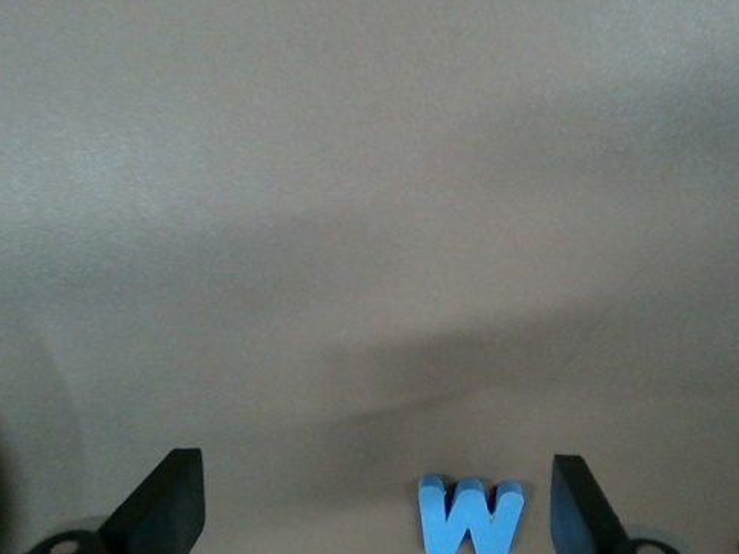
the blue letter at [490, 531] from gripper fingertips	7.6 centimeters
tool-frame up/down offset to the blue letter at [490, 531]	4.3 centimeters down
